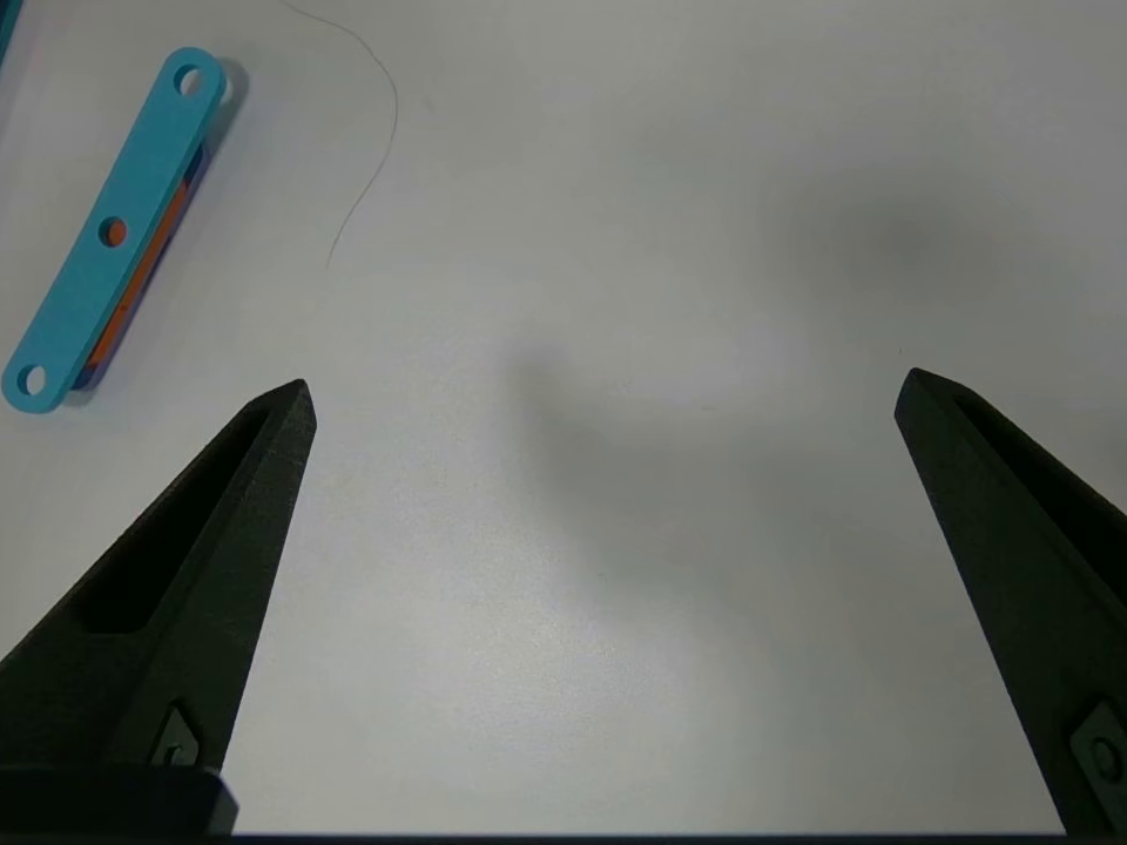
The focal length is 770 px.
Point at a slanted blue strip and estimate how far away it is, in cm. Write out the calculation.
Location: (168, 133)
Edge pixels: (23, 409), (208, 55)
Apparent size = sqrt((208 - 23)**2 + (409 - 55)**2) = 399 px
Physical size ~ 11.7 cm
Distance = focal length * physical size / apparent size = 770 * 11.7 / 399 = 22.6 cm
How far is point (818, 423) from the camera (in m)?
0.202
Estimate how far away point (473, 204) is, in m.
0.220
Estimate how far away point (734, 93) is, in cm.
21.1
